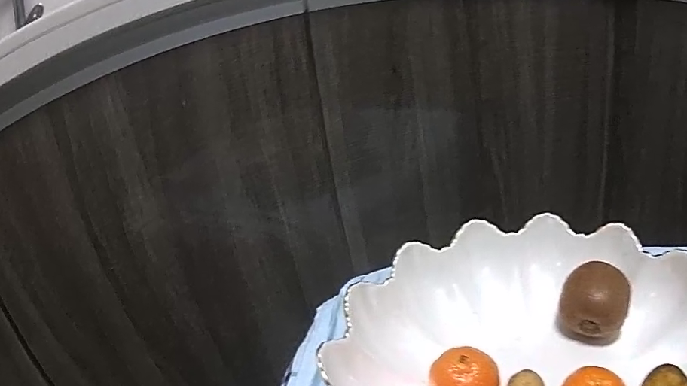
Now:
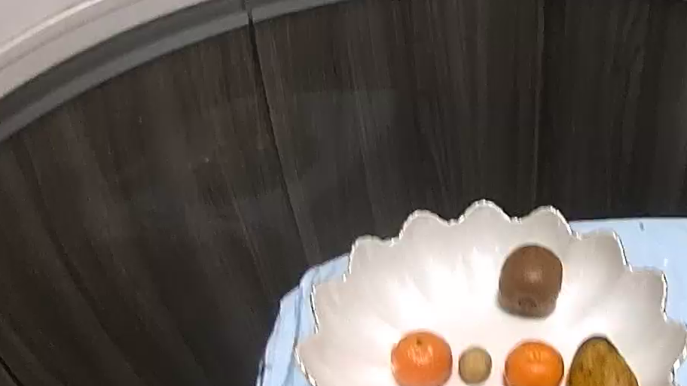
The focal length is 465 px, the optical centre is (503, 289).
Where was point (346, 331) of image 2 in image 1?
[382, 341]
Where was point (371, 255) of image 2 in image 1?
[418, 262]
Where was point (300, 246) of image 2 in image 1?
[347, 255]
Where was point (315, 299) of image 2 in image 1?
[349, 301]
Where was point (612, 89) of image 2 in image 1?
[685, 110]
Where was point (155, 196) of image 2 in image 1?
[194, 183]
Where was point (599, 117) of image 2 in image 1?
[670, 141]
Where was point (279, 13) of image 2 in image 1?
[336, 5]
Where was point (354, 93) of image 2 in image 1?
[414, 97]
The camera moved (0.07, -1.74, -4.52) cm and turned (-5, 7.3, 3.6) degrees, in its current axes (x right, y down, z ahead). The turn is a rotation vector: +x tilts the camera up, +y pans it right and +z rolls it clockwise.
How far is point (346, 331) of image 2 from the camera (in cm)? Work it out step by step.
Same point in image 1: (382, 341)
Lens distortion: too large to triangulate
Estimated depth ≈ 35.0 cm
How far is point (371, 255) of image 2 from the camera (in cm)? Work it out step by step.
Same point in image 1: (418, 262)
Lens distortion: small
Without the rotation = (418, 262) rotated by (5, -7.3, -3.6) degrees = (351, 227)
Shift in y = 227 - 255 = -28 px
Pixels from centre = 227 - 289 = -62 px
Depth = (focal length × move down - pixels from centre × move ahead) / shift = (465 × (-1.74) - (-62) × (-4.52)) / (-28) = (-809.1 - 280.24) / (-28) = -1089.34 / (-28) = 38.9 cm
